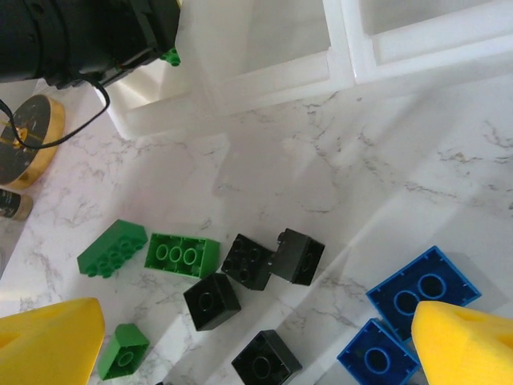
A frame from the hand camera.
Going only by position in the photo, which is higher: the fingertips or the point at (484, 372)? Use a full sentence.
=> In the photo, the fingertips appear higher than the point at (484, 372).
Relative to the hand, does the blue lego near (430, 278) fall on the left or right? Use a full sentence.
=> With respect to the fingers, the blue lego near (430, 278) is located on the right.
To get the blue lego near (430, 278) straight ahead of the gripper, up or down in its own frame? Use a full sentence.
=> For pointing at the blue lego near (430, 278), the required vertical shift in gripper coordinates is down.
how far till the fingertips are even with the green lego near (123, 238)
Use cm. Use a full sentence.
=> The axial distance from the jaws to the green lego near (123, 238) is 18.0 cm.
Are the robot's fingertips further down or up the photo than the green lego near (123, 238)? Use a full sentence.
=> In the photo, the robot's fingertips appear further down.
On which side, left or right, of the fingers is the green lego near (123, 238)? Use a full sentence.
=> Aligning the TCP with the green lego near (123, 238) requires a shift to the left.
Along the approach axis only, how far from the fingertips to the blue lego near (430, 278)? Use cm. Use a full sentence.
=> Counting only the direction the gripper points, the blue lego near (430, 278) is ahead of the jaw tips by 7.0 cm.
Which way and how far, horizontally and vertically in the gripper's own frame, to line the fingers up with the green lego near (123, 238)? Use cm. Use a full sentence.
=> The in-plane displacement from the gripper axis to the green lego near (123, 238) amounts to 12.7 cm to the left and 8.8 cm down.
